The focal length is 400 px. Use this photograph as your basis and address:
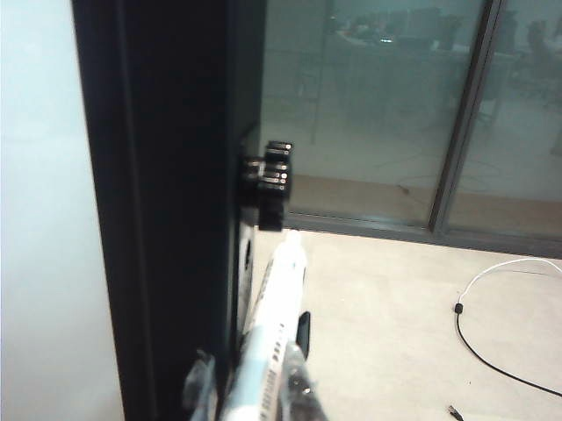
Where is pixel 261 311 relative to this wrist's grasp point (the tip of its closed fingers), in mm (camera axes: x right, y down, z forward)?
(1, -6, 25)

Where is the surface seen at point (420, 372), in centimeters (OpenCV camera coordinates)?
(39.2, 47.8, 117.4)

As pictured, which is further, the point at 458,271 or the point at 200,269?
the point at 458,271

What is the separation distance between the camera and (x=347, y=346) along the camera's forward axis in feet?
4.072

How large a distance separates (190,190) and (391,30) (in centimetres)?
156.0

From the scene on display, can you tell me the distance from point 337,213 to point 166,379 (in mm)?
1737

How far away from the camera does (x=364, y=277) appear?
1.573 m

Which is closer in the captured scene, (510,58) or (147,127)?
(147,127)

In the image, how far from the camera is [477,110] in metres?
1.515

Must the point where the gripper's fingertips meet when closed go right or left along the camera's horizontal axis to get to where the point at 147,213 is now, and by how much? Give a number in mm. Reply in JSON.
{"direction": "left", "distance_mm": 21}

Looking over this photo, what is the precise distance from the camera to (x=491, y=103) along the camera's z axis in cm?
151.6

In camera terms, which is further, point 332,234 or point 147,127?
point 332,234

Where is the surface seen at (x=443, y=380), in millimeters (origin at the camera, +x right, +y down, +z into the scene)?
(451, 492, 1154)

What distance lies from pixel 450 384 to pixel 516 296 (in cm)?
61.0

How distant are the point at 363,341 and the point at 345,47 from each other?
1044 mm

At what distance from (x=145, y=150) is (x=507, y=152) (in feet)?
5.839

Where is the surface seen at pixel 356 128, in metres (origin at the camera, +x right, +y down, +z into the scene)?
(0.289, -0.330, 1.628)

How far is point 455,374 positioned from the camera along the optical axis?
3.864 feet

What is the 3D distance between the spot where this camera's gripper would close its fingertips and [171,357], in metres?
0.021

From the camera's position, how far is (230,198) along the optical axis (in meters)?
0.082

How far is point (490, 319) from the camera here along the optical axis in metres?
1.412

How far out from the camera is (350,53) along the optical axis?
149.5cm

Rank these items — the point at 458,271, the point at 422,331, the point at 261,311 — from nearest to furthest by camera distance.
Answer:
the point at 261,311 < the point at 422,331 < the point at 458,271

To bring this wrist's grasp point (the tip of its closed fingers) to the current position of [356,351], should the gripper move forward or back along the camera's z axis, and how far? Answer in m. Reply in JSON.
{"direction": "forward", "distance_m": 1.129}

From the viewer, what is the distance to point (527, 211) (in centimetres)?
170.2

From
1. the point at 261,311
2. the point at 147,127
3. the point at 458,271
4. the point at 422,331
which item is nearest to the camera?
the point at 147,127

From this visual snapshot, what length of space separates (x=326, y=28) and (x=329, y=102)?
26.7 cm
